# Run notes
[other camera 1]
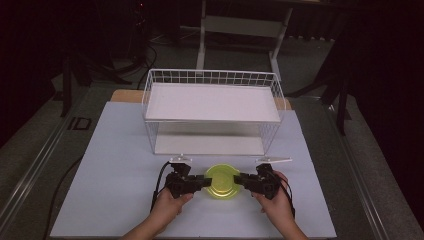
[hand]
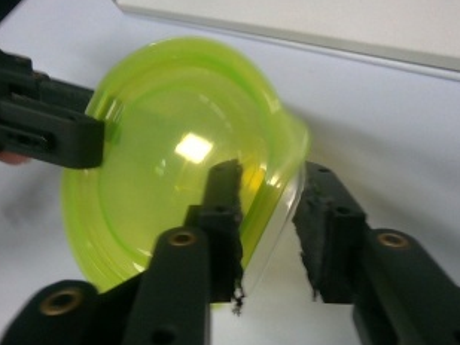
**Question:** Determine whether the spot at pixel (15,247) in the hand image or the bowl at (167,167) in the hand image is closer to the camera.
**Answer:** The bowl at (167,167) in the hand image

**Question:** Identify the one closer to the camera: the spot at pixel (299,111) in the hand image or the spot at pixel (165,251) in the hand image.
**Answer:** The spot at pixel (165,251) in the hand image

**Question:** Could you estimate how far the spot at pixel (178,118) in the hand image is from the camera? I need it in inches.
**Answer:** 5.5 inches

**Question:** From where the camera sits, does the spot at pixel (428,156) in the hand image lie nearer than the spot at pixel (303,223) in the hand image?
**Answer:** No

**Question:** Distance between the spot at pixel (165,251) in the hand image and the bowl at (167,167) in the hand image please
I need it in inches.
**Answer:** 2.9 inches

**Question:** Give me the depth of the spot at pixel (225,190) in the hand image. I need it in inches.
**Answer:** 3.5 inches

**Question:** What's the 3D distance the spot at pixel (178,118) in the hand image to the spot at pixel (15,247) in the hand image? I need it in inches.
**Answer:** 7.2 inches

